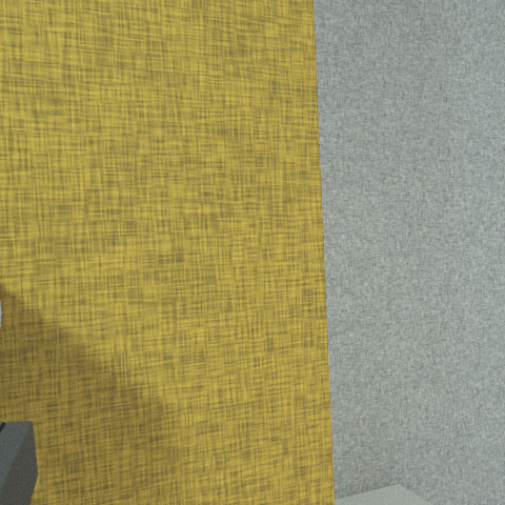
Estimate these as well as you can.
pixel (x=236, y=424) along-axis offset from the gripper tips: 22 centimeters.
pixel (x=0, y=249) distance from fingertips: 23 centimeters.
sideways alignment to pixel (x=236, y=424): 9 centimeters to the right.
